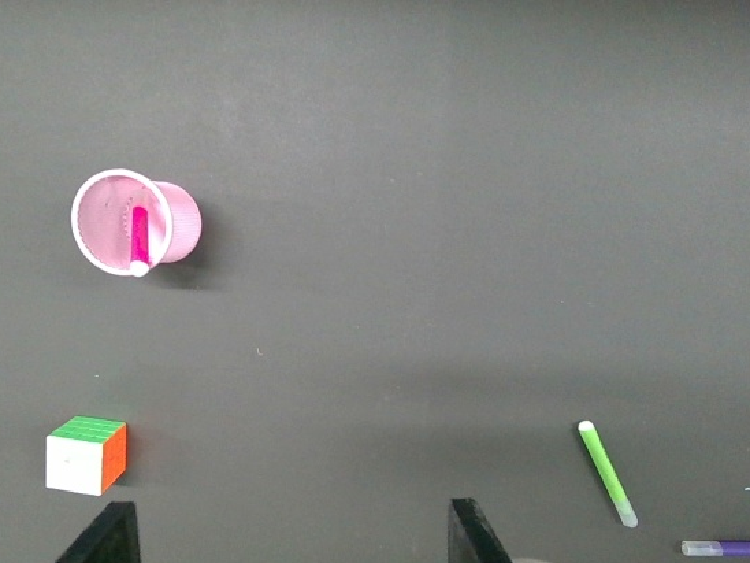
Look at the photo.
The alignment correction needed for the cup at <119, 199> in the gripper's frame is 19.1 cm left and 16.2 cm up.
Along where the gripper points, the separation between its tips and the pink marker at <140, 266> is 30.0 cm.
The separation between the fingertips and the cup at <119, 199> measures 43.8 cm.
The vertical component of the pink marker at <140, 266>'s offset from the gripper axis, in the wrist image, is 9.5 cm up.
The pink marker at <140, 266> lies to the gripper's left.
